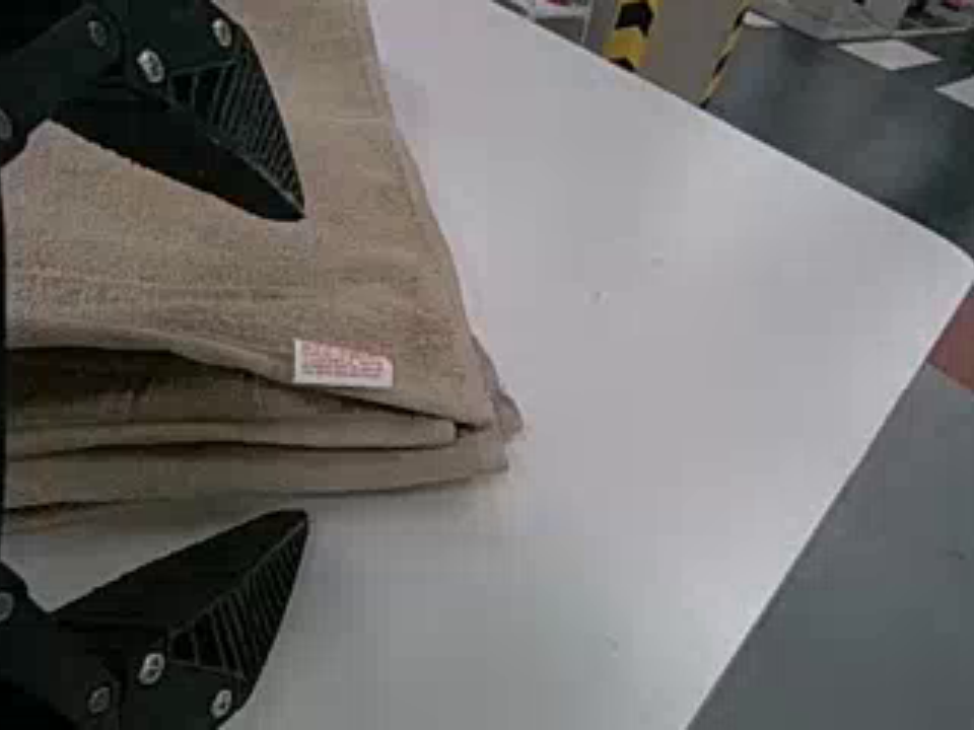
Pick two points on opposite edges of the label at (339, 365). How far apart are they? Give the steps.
Actual size ~ 3.0 cm
Edges: (294, 361), (394, 372)
Size in the image = sqrt((394 - 294)**2 + (372 - 361)**2) = 101 px
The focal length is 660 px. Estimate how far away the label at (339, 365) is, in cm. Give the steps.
Distance from the camera = focal length * actual size / size in the image = 660 * 3.0 / 101 = 19.6 cm
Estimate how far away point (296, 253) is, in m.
0.270
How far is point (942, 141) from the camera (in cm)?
431.5
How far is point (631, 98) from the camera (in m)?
0.558
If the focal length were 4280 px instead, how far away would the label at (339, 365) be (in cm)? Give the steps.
Distance from the camera = focal length * actual size / size in the image = 4280 * 3.0 / 101 = 127.1 cm
